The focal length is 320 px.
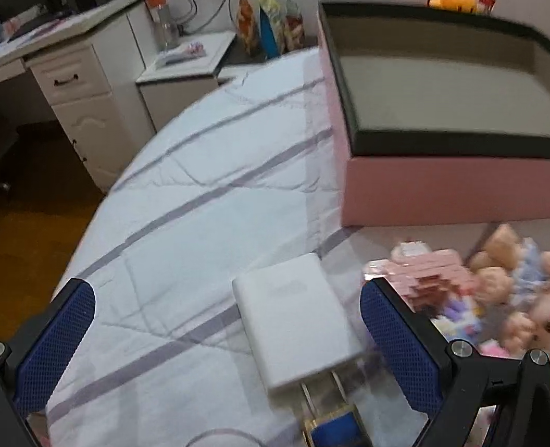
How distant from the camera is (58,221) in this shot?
1162mm

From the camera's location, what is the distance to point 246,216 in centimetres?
17.4

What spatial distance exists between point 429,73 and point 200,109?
0.723ft

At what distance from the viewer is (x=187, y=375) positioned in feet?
0.397

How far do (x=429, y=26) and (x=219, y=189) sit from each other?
0.287 m

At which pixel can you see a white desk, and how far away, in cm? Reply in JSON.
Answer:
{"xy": [60, 52], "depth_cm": 71.7}

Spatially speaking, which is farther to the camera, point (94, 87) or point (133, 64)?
point (133, 64)

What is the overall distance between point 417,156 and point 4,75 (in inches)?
51.41

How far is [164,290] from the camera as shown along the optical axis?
0.148 metres

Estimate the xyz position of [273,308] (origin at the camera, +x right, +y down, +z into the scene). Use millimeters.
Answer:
(0, 33, 123)

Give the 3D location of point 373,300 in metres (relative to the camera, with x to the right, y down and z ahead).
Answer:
(0.034, 0.027, 0.106)

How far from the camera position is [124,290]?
0.485 ft

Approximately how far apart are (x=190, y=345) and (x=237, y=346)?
0.020 m

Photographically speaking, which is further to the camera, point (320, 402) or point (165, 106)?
point (165, 106)

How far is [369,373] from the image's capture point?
0.118m

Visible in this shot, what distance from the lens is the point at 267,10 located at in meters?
0.881

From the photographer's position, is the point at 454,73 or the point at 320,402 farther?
the point at 454,73

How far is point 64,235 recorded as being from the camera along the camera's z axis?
111.5 cm
